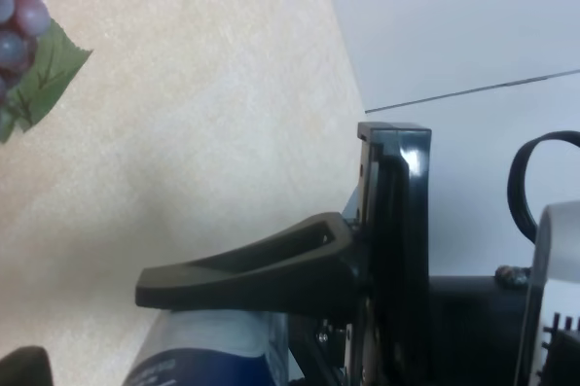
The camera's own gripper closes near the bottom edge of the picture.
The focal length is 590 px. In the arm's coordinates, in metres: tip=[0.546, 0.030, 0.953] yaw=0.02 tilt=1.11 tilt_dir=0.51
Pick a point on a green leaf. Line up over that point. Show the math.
Green leaf: pixel (59, 58)
Where the gripper would land: left of the image
Offset right in the image ~ 0.088 m
Offset up in the image ~ 0.122 m
Image right, in the arm's axes = (cos(yaw), sin(yaw)) = (cos(0.02), sin(0.02)) = (1.000, 0.020)
Image up, in the arm's axes = (-sin(yaw), cos(yaw)) = (-0.020, 1.000)
Move = offset right * image right + offset up * image up = 0.088 * (1.000, 0.020) + 0.122 * (-0.020, 1.000) = (0.086, 0.124) m
Target = tip + move = (0.546, 0.030) + (0.086, 0.124) = (0.632, 0.154) m
Length of the move = sqrt(0.086**2 + 0.124**2) = 0.151 m
Lined up before moving (within 0.02 m)? 0.151 >= 0.02, so no
